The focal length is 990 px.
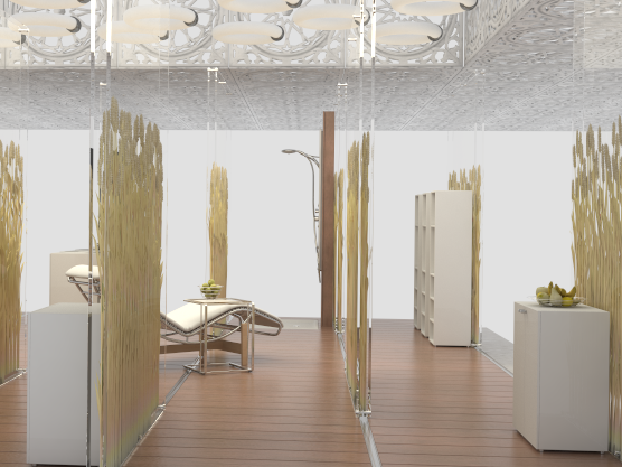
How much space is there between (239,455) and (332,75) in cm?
678

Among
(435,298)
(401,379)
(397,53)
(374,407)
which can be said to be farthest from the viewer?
(397,53)

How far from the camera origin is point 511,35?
8716mm

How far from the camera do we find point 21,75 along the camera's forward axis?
23.4 feet

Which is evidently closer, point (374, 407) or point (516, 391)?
point (516, 391)

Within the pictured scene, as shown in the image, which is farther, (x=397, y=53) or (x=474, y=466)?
(x=397, y=53)

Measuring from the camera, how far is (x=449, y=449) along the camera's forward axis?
17.2 ft

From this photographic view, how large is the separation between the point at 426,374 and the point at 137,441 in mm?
3263

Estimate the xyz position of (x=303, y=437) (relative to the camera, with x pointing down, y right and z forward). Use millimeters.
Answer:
(1108, -42, 5427)

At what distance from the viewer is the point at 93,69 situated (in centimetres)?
424

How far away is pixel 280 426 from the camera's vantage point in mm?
5704

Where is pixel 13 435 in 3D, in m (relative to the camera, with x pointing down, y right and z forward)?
(1.09, -1.61, 5.27)

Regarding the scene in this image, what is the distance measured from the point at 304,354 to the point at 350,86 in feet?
8.68

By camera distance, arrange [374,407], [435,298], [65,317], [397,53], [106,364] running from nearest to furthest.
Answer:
[106,364] → [65,317] → [374,407] → [435,298] → [397,53]

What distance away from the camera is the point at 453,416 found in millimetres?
6147

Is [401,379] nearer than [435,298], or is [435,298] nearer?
[401,379]

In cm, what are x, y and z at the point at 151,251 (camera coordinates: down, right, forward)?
(10, -88, 545)

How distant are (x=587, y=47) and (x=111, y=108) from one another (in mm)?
2845

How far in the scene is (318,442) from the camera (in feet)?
17.4

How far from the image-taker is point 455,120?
1065cm

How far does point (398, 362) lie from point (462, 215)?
1777mm

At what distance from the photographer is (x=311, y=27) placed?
370 inches

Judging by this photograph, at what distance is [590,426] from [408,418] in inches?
46.2
